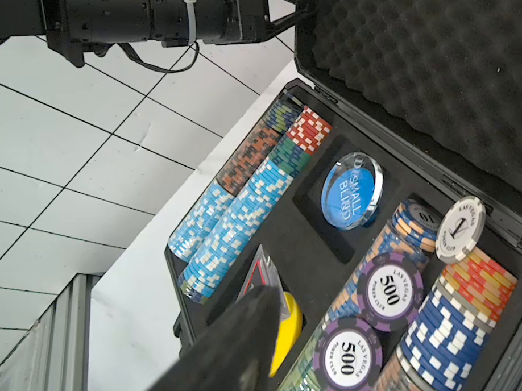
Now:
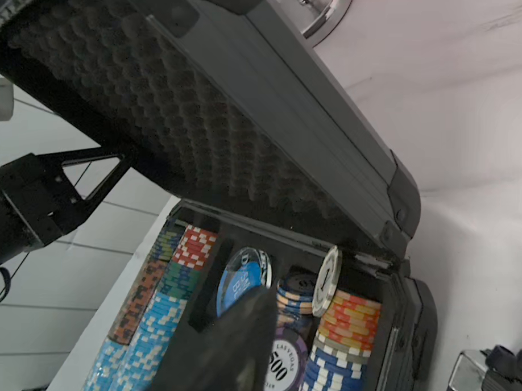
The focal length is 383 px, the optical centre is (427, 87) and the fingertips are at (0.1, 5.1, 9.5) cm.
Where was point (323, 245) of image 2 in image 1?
[457, 186]
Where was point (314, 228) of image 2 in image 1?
[453, 165]
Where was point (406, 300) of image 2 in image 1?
out of view
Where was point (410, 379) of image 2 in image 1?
out of view
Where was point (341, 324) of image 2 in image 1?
[474, 285]
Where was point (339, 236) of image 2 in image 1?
[481, 187]
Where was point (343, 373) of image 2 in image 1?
[467, 334]
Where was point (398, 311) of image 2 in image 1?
out of view
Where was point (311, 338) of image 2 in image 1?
[427, 277]
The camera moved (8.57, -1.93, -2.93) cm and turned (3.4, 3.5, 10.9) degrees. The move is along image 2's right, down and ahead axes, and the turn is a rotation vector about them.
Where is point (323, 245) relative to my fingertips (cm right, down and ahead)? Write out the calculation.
Same point in image 1: (457, 186)
Lens distortion: small
With the camera's turn undone = (457, 186) rotated by (-3.4, -3.5, -10.9) degrees = (455, 205)
Parallax in x = 455 − 323 = 132 px
Pixels from centre = 455 − 427 = 28 px
Depth = (focal length × move right − pixels from centre × move ahead) ÷ parallax = (383 × 8.57 − 28 × (-2.93)) ÷ 132 = (3282.31 − (-82.04)) ÷ 132 = 3364.35 ÷ 132 = 25.5 cm
Right of the camera ≈ -6.9 cm
Down from the camera ≈ 9.8 cm
Offset = (right, down, depth) − fingertips = (-6.9, 9.8, 25.5) − (0.1, 5.1, 9.5) = (-7.0, 4.7, 16.0) cm
Would the fingertips close on that exact spot? no
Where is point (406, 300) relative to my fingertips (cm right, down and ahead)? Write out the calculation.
Same point in image 1: out of view, so can't triangulate
Depth ≈ 22.8 cm
Right of the camera ≈ -1.2 cm
Down from the camera ≈ 11.9 cm
Offset = (right, down, depth) − fingertips = (-1.2, 11.9, 22.8) − (0.1, 5.1, 9.5) = (-1.3, 6.8, 13.3) cm
Would the fingertips close on that exact spot? no
